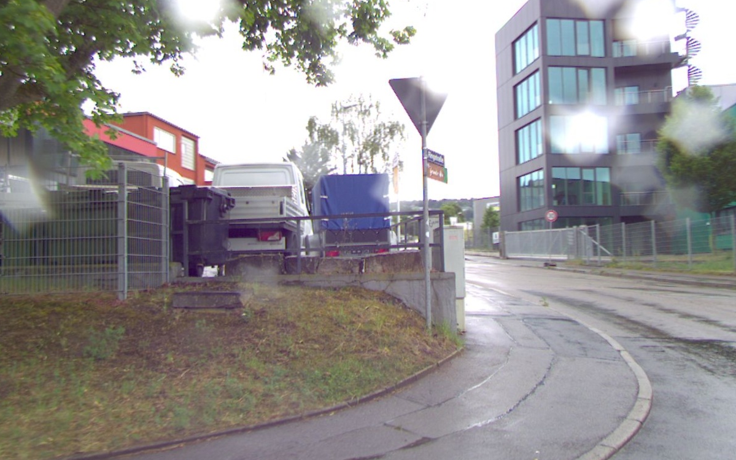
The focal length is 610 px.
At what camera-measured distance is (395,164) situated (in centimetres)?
4683

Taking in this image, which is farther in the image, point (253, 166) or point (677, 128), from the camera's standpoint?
point (677, 128)

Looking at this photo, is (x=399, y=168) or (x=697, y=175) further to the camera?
(x=399, y=168)

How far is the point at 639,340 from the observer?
8.67 metres

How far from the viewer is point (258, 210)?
972 centimetres

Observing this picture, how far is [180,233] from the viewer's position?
814 cm

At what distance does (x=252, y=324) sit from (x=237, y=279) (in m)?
1.42

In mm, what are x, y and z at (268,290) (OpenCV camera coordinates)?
(-1218, 711, 7363)

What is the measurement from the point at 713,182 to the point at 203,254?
27744 mm

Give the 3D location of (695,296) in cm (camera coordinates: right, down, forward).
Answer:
(769, 152, 1479)

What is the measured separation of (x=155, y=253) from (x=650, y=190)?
52.7 metres

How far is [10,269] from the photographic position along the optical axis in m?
8.25

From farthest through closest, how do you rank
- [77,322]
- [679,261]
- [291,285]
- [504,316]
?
[679,261] → [504,316] → [291,285] → [77,322]

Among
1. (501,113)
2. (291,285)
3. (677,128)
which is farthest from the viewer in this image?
(501,113)

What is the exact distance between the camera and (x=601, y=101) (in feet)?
170

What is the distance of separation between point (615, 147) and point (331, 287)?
49324 millimetres

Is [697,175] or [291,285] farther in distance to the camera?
[697,175]

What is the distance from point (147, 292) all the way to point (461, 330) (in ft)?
13.4

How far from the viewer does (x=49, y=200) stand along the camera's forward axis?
8.41 metres

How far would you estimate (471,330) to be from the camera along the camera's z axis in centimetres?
839

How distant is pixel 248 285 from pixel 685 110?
28992 mm

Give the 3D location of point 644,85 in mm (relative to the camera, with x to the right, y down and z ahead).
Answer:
(23707, -11937, 53664)

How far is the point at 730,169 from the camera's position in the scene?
1134 inches
